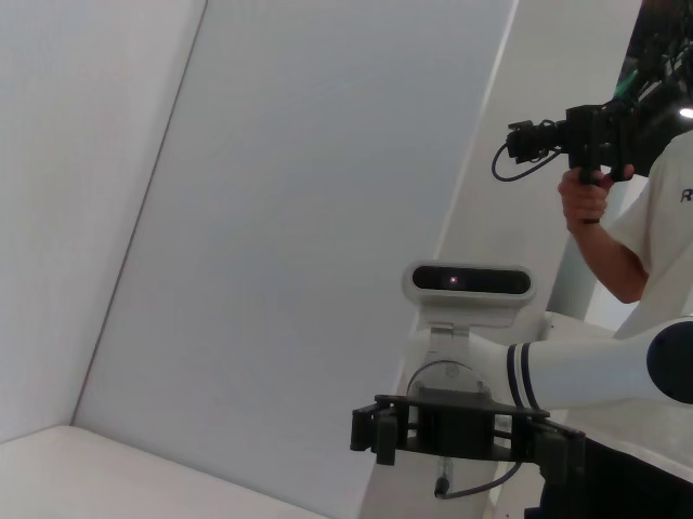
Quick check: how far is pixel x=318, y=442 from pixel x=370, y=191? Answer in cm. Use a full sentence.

Pixel x=370, y=191 lies at a distance from pixel x=318, y=442 of about 32.6 cm.

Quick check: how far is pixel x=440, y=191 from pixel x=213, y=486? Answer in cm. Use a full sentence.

Pixel x=213, y=486 lies at a distance from pixel x=440, y=191 of about 46.3 cm.

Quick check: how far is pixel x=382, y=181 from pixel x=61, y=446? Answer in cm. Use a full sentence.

Pixel x=61, y=446 lies at a distance from pixel x=382, y=181 of about 50.8 cm.

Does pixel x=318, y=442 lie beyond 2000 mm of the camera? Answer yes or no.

No

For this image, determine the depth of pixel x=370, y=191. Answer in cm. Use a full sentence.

The camera sees pixel x=370, y=191 at a depth of 83.1 cm.

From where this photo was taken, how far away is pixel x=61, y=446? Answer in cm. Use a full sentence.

The camera sees pixel x=61, y=446 at a depth of 80.3 cm.

